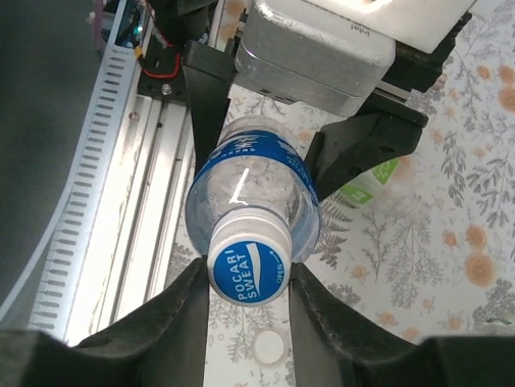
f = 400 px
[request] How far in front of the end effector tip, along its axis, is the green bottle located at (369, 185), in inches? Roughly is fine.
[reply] Around 9 in forward.
